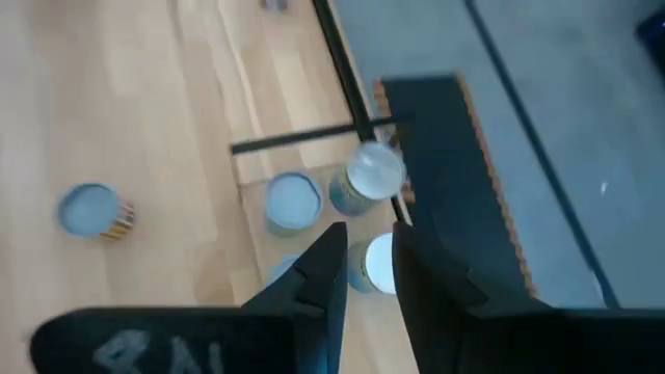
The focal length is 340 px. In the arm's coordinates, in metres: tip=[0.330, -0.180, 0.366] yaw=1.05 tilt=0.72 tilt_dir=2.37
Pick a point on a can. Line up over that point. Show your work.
Can: pixel (96, 213)
Going straight down, the gripper lands at: (280, 284)
Gap right in the image: about -0.222 m
Gap up in the image: about 0.073 m
Image right, in the arm's axes = (cos(yaw), sin(yaw)) = (cos(1.05), sin(1.05)) = (0.498, 0.867)
Image up, in the arm's axes = (-sin(yaw), cos(yaw)) = (-0.867, 0.498)
Move = gap right * image right + gap up * image up = -0.222 * (0.498, 0.867) + 0.073 * (-0.867, 0.498) = (-0.174, -0.156) m
New position = tip + move = (0.330, -0.180) + (-0.174, -0.156) = (0.156, -0.336) m
Length of the move = sqrt((-0.174)^2 + (-0.156)^2) = 0.234 m
Lined up already (within 0.02 m)? 0.234 >= 0.02, so no
